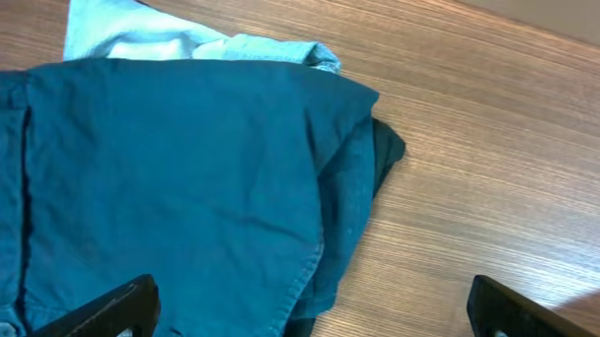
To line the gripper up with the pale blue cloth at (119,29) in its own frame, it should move 16 centimetres left and 7 centimetres up.
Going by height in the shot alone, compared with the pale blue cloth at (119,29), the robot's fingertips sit lower.
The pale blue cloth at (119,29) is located 27 centimetres from the end effector's fingertips.
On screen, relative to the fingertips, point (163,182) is higher.
